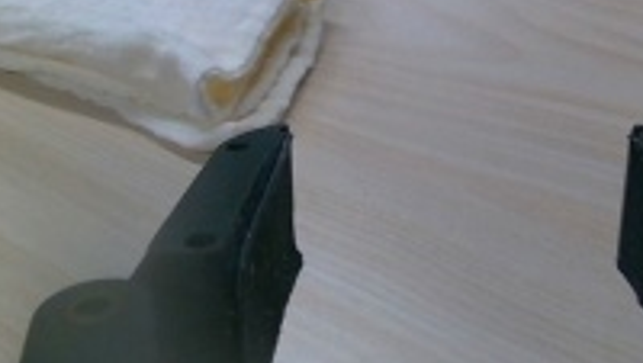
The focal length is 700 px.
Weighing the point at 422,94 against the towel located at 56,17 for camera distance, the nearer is the point at 422,94.
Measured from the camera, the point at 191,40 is 23 centimetres away.
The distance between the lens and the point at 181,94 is 23 centimetres.
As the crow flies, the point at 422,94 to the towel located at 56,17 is 14 centimetres.
